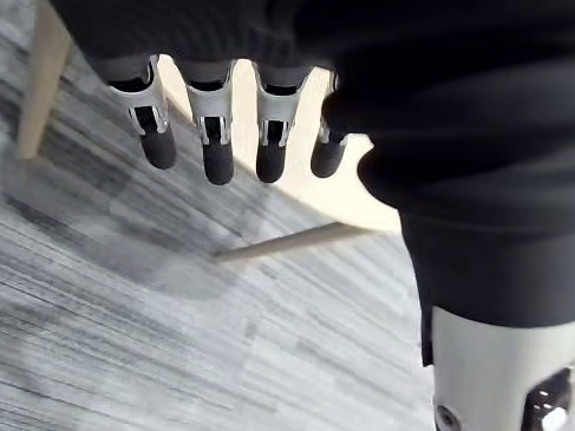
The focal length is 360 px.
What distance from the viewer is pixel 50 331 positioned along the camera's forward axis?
1.568 ft

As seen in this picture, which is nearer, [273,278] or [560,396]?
[560,396]

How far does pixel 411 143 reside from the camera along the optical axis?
0.062 meters

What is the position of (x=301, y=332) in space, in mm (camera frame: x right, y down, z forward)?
(28, 236, 711)

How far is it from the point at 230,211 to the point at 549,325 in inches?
24.04

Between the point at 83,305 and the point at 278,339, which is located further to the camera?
the point at 278,339

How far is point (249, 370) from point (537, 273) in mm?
644

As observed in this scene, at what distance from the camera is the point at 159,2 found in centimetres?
6.9

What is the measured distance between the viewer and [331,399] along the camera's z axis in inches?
28.85

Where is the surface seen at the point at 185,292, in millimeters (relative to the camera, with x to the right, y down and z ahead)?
(-169, 127, 588)

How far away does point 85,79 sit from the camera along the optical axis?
549 millimetres

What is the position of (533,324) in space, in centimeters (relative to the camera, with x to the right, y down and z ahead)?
(4.7, 2.1, 6.7)

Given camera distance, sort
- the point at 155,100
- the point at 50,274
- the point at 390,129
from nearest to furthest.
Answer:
the point at 390,129 → the point at 155,100 → the point at 50,274

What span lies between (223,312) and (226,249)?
110 mm

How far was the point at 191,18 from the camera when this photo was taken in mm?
72

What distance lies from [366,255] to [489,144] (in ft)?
2.630

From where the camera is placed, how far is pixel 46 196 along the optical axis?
0.500 metres

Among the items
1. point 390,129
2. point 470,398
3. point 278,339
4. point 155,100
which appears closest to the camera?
point 390,129

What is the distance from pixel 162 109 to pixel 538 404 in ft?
0.479

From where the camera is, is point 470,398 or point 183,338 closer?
point 470,398

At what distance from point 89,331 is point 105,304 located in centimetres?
4.1

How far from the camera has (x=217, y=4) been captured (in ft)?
0.219

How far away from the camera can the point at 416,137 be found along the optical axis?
6.0 cm
